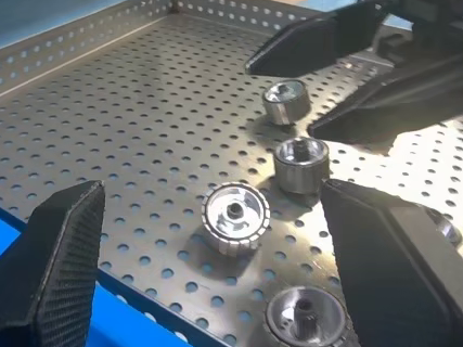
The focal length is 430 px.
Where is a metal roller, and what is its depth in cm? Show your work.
Position in the image: (300, 157)
Endpoints: (274, 165), (329, 165)
Size in the image = 329 - 274 = 55 px
Actual size ≈ 3.4 cm
Depth = focal length × actual size / size in the image = 430 × 3.4 / 55 = 26.6 cm
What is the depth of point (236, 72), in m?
0.424
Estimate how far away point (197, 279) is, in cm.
22.7
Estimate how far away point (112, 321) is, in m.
0.139
